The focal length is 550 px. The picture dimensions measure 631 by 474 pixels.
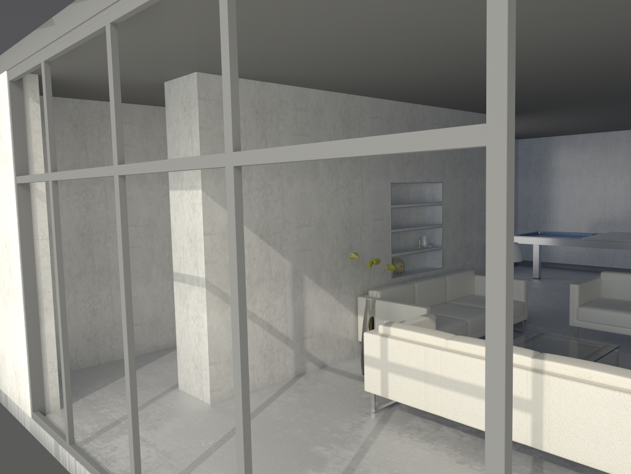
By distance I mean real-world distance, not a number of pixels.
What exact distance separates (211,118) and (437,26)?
72.3 inches

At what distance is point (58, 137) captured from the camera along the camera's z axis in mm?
4905

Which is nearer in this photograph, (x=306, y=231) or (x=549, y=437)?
(x=549, y=437)

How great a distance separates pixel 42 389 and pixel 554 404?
3.50 metres

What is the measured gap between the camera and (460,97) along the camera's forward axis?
545 cm

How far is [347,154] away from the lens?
59.9 inches

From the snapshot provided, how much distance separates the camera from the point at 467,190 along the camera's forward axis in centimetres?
656

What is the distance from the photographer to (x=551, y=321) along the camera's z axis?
21.2 ft

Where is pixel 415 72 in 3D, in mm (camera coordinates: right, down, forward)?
(768, -1259, 4189)

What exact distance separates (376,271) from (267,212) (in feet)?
4.95

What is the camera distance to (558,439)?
9.72 feet

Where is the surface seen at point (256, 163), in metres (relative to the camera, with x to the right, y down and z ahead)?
(-0.20, -0.24, 1.83)

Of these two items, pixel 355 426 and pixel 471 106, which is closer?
pixel 355 426

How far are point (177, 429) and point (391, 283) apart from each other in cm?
269

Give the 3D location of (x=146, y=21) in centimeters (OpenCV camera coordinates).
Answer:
(-86, -110, 279)

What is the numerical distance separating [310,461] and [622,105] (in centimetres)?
544

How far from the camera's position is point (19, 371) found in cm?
416

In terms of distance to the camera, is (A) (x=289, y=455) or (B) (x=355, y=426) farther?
(B) (x=355, y=426)

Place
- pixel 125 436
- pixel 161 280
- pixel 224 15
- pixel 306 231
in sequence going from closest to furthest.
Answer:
pixel 224 15
pixel 125 436
pixel 306 231
pixel 161 280

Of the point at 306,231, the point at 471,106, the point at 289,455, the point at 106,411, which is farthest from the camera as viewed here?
the point at 471,106

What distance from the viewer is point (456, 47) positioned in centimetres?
345

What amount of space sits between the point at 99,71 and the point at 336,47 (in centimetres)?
174

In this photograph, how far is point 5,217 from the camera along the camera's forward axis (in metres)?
4.12
